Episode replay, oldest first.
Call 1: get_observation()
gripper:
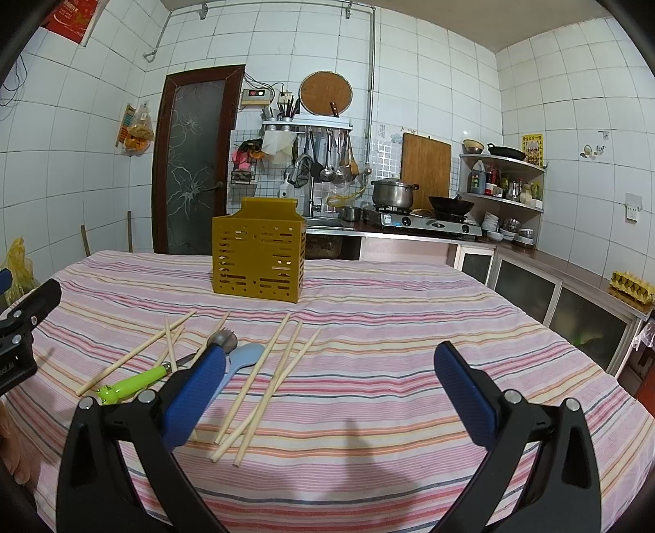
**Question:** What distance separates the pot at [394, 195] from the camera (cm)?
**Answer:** Approximately 134.7 cm

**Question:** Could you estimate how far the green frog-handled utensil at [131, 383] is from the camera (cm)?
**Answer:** Approximately 16.1 cm

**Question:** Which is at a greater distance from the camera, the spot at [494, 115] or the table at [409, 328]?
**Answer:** The spot at [494, 115]

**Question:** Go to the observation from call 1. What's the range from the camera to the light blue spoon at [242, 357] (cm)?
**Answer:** Approximately 25.0 cm

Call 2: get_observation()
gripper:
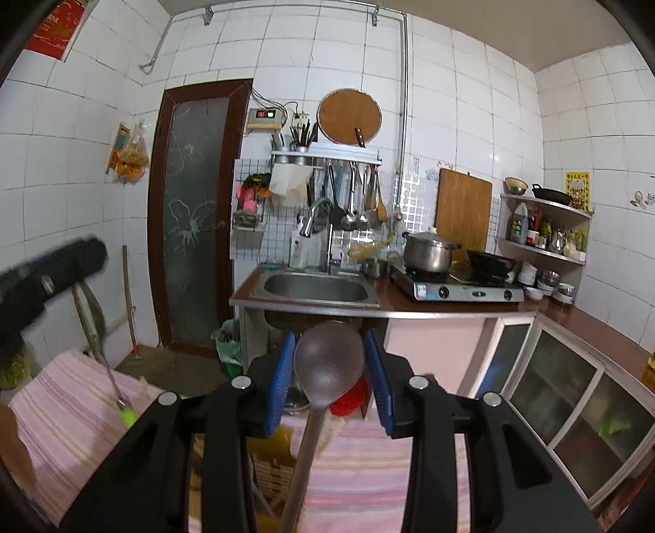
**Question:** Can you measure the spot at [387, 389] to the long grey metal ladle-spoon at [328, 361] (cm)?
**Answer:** Approximately 4.1 cm

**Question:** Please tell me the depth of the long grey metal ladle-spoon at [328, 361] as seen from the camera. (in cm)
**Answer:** Approximately 11.4 cm

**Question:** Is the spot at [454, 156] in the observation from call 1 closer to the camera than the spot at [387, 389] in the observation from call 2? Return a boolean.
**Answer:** False

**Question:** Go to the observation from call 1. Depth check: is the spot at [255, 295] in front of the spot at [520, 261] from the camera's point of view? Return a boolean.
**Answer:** True

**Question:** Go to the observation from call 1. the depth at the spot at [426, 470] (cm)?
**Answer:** Approximately 13.1 cm

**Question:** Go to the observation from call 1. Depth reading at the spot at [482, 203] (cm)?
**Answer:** Approximately 178.0 cm

